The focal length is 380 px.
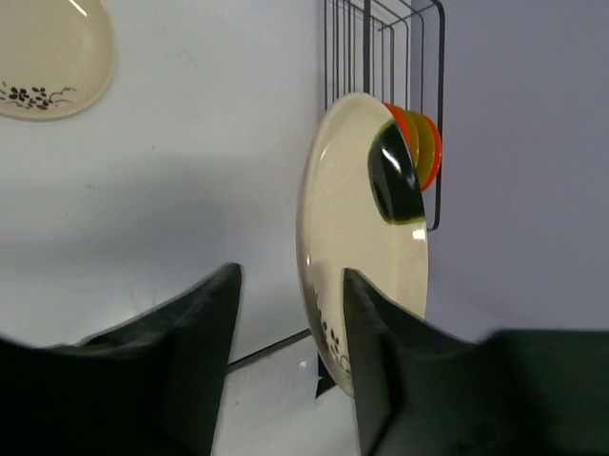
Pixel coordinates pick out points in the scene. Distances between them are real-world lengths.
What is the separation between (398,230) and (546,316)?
67.0 cm

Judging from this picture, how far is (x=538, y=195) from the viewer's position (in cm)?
72.0

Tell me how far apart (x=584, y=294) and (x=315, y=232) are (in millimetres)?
737

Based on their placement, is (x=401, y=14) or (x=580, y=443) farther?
(x=401, y=14)

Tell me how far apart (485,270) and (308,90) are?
53.9 cm

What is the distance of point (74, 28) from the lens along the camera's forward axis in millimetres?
329

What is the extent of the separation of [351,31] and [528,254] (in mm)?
547

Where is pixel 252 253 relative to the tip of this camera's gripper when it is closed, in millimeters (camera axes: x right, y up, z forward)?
(-65, -13, 364)

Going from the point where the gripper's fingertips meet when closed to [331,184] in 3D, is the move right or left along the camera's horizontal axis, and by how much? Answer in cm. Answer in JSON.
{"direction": "right", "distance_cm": 2.0}

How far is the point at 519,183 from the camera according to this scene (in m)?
0.74

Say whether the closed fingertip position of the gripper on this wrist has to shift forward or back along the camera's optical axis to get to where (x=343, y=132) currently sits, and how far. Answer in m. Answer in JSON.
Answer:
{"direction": "forward", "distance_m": 0.040}

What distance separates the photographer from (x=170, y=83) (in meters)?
0.41

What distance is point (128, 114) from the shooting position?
37.6cm

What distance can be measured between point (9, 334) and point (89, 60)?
0.25 m

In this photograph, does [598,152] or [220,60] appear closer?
[220,60]

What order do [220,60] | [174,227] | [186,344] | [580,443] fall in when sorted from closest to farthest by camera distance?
[580,443] → [186,344] → [174,227] → [220,60]

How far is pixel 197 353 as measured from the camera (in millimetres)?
91

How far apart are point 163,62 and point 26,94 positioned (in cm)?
14.0

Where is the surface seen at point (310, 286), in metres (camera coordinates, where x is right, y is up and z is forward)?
(0.003, -0.023, 0.157)

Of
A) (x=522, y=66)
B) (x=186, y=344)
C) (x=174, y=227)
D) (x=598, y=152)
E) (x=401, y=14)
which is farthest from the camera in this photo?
(x=401, y=14)

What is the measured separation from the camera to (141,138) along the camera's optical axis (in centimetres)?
38.7

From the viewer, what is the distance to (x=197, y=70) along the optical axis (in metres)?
0.43

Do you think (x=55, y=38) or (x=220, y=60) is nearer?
(x=55, y=38)

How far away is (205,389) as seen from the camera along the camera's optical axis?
3.85 inches

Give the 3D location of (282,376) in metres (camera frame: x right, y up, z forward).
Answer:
(-0.034, -0.222, 0.570)

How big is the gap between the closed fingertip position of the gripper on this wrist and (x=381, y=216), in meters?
0.10

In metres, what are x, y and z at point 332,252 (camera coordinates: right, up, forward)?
(0.014, -0.010, 0.188)
